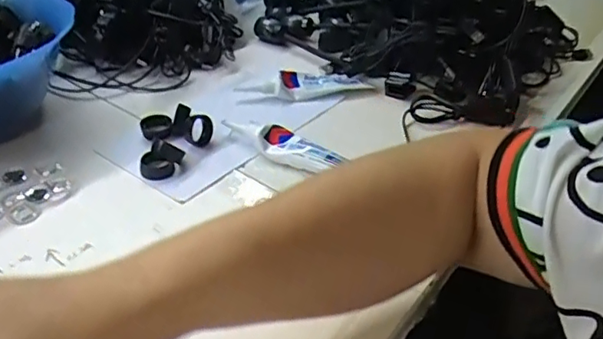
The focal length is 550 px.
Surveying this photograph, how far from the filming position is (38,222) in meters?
0.413

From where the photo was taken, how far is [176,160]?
1.569ft

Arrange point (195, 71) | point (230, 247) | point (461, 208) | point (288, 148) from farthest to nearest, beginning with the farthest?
point (195, 71) → point (288, 148) → point (461, 208) → point (230, 247)

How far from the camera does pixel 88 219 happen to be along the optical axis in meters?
0.417

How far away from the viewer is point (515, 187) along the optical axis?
280mm

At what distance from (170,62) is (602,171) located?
0.476 m

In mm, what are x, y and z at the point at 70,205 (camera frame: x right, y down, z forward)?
(-180, 28, 428)

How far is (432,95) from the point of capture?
57.5 centimetres

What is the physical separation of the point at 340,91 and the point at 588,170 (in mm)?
361

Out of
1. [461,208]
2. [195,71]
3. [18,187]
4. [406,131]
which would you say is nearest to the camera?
[461,208]

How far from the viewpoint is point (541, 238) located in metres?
0.267

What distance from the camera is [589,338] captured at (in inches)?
10.73

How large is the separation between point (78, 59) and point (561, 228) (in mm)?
532

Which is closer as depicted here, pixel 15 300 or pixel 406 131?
pixel 15 300

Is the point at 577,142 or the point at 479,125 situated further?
the point at 479,125

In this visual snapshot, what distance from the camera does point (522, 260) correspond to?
29.1 centimetres

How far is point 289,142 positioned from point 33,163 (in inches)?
8.54

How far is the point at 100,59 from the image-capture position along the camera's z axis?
0.610 meters

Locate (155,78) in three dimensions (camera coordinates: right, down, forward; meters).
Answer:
(-0.158, -0.099, 0.596)

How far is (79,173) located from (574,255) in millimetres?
374

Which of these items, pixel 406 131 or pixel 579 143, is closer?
pixel 579 143

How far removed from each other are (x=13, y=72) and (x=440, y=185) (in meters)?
0.360

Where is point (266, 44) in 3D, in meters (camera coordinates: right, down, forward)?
(-0.044, -0.159, 0.699)
